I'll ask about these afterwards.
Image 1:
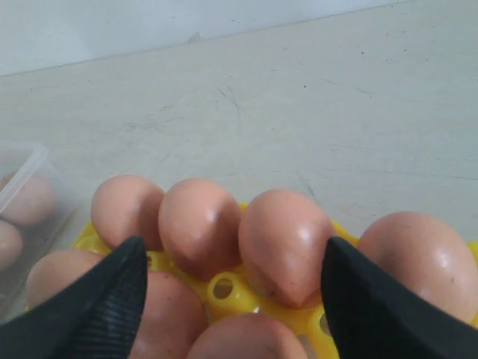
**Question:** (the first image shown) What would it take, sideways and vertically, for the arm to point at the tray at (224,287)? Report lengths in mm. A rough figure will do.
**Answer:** left: 5 mm; down: 37 mm

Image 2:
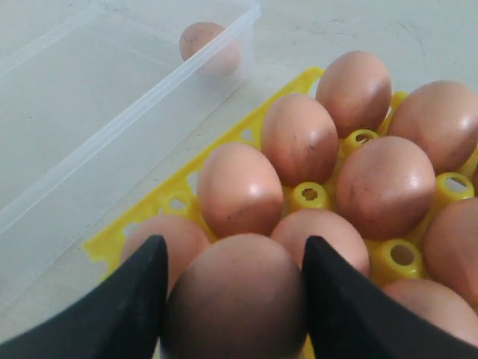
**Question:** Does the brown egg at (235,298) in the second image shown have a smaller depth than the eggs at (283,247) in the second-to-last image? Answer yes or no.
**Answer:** yes

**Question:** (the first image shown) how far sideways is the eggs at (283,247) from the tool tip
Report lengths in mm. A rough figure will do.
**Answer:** right: 19 mm

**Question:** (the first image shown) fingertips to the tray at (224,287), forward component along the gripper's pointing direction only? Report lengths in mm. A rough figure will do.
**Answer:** 33 mm

